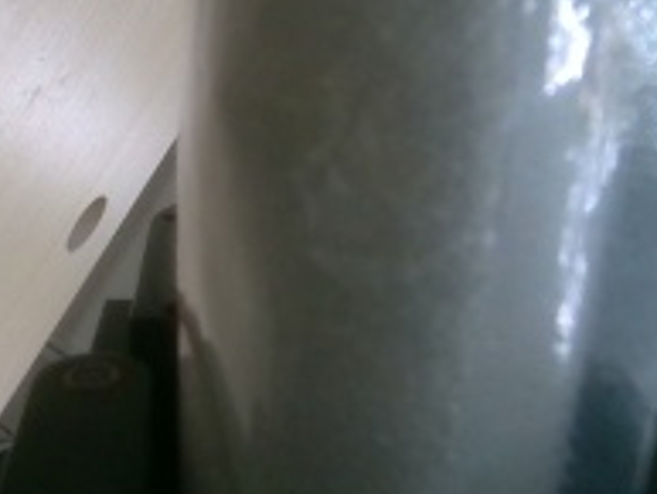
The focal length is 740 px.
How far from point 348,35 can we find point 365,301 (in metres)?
0.021

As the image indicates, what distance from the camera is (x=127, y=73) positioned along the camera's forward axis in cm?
48.6

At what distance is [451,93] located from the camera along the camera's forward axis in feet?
0.192

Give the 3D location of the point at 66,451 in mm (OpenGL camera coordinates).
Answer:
(-24, -19, -66)

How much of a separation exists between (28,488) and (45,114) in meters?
0.381

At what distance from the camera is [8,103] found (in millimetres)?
354

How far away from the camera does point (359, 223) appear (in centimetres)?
6.1

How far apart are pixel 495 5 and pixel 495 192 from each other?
14 millimetres

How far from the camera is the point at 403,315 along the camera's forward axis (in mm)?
62

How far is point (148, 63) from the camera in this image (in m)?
0.512

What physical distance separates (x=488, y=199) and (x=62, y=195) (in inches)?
19.21

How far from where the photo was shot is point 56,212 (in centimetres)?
50.8

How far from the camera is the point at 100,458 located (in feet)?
0.216

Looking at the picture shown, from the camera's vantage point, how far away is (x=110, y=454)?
66mm

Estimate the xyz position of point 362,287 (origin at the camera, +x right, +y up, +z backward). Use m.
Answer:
(0.003, -0.003, -0.062)

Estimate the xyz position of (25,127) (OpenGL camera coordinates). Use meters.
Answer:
(-0.168, 0.066, -0.390)
